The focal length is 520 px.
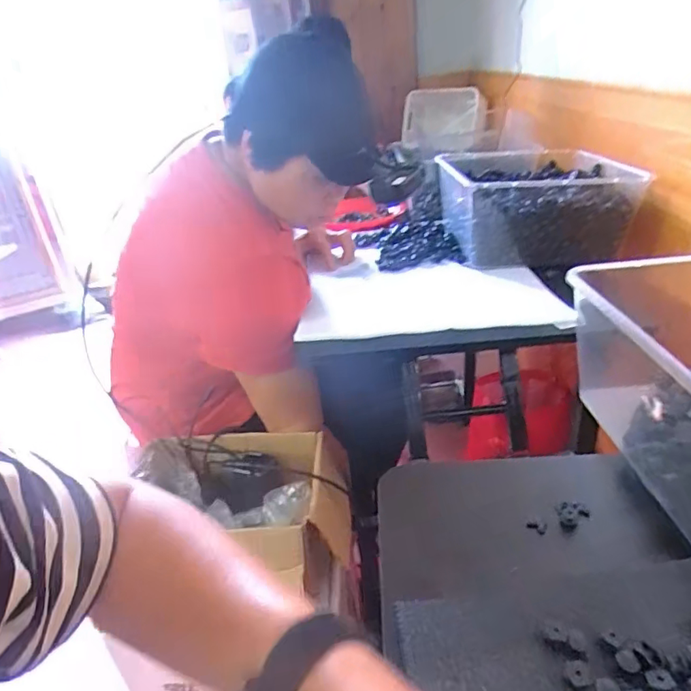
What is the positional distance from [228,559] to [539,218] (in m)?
0.77

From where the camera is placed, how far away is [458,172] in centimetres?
111.0

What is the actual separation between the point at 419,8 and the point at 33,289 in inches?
84.78

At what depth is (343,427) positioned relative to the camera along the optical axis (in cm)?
86.7

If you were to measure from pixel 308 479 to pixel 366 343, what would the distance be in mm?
195

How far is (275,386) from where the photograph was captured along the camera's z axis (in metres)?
0.78

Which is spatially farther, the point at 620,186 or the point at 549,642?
the point at 620,186

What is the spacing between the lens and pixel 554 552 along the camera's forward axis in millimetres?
399

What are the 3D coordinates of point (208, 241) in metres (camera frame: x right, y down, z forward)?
(-0.187, -0.142, 0.716)

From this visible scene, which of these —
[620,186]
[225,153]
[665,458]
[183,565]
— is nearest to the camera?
[183,565]

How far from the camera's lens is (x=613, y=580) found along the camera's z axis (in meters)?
0.36

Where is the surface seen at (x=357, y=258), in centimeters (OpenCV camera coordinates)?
(2.4, -17.0, 101.8)

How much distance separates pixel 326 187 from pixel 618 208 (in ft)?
1.59

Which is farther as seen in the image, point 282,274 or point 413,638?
point 282,274

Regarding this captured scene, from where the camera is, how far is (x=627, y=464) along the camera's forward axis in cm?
45.5

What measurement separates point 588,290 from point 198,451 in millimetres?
587

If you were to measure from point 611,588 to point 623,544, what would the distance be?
5.9 cm

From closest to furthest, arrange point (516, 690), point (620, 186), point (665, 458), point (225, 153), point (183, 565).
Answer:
point (183, 565)
point (516, 690)
point (665, 458)
point (225, 153)
point (620, 186)

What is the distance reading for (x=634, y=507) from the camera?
0.43m

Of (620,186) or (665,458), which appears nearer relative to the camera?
(665,458)

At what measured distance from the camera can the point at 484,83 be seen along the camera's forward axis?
201.3 centimetres

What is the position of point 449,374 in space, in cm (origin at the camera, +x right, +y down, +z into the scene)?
(37.9, 10.6, 191.4)

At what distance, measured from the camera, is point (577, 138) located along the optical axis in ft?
4.75
